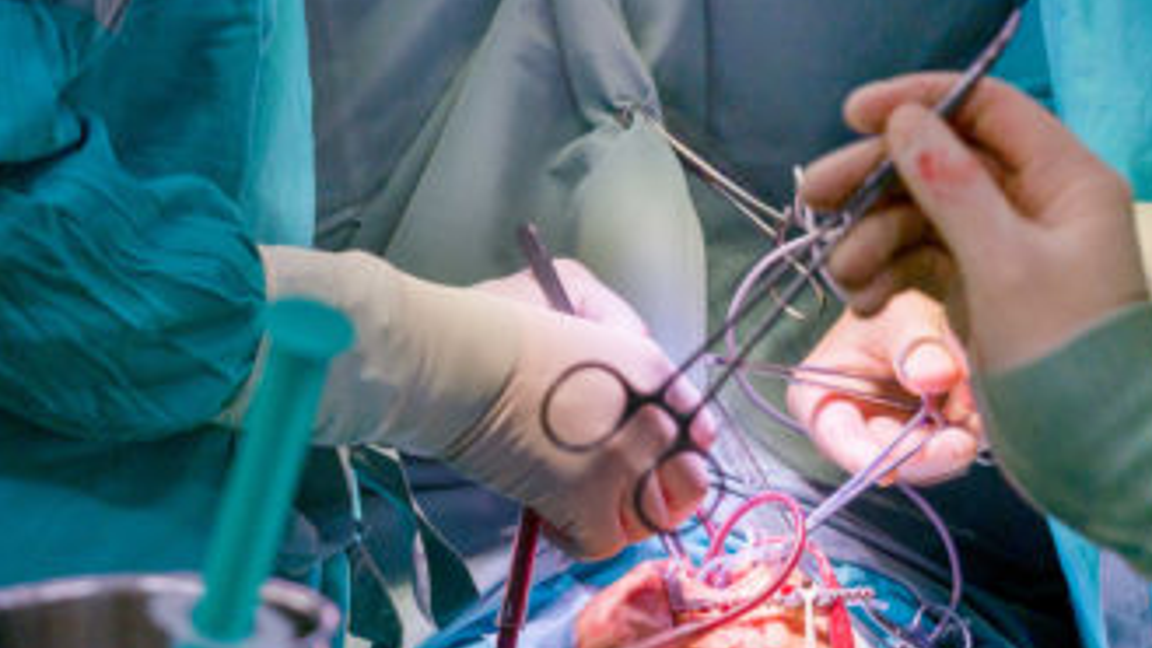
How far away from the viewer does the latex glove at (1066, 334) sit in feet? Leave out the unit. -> 3.9
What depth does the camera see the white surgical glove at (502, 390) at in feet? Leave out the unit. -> 4.9
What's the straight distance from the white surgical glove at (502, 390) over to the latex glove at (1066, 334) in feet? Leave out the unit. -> 1.2
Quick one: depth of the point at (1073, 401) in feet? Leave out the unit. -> 4.0
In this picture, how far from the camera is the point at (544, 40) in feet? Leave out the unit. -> 6.0
